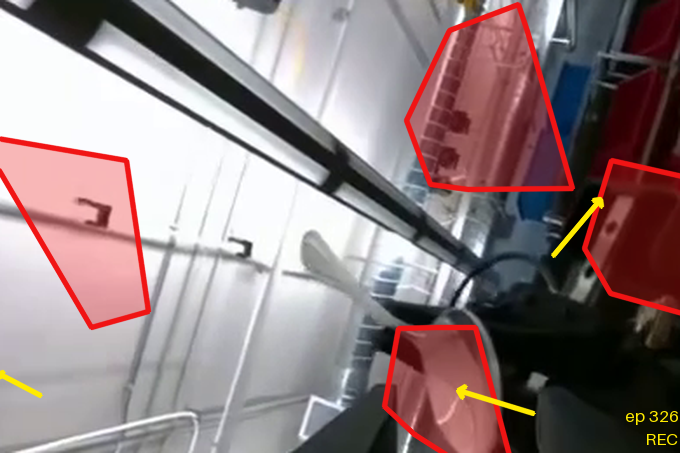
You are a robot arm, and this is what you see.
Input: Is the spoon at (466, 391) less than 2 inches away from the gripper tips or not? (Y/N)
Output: N
